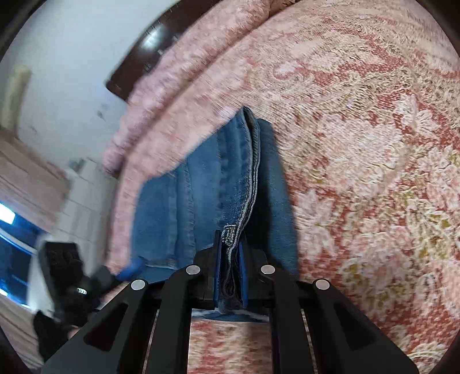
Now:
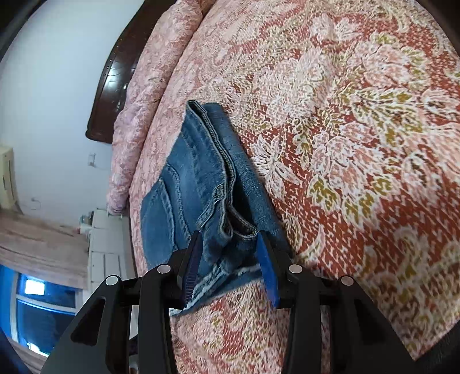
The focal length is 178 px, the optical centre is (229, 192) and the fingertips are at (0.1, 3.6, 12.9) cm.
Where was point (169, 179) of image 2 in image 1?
[181, 179]
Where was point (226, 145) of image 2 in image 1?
[267, 178]
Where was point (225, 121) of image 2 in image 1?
[273, 149]
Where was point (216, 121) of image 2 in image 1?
[266, 146]
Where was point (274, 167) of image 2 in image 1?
[317, 230]
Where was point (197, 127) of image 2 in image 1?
[240, 141]
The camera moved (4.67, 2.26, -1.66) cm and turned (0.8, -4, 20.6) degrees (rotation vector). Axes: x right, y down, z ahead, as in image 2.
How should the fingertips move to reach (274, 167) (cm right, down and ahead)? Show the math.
Same point in image 1: (317, 230)
Lens distortion: too large to triangulate
Depth by eye ~ 12.9 cm
Right of the camera ~ 3.4 cm
Down from the camera ~ -1.9 cm
From the fingertips = (right, down, depth) - fingertips = (3.4, -1.9, 12.9) - (0.1, 3.6, 12.9) = (3.3, -5.5, 0.0) cm
Between the fingers? no
